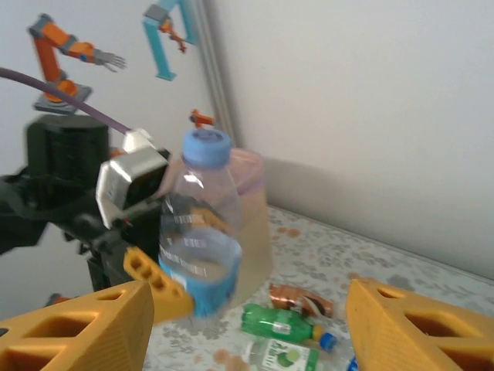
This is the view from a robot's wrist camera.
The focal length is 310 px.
A curtain is lowered over the photo from its top edge. Which of the green bottle at (261, 321) or the blue-capped bottle at (201, 212) gets covered first?
The blue-capped bottle
If a function returns true when its first argument is nearer the camera, does `check(the green bottle at (261, 321), the blue-capped bottle at (201, 212))` return true?
No
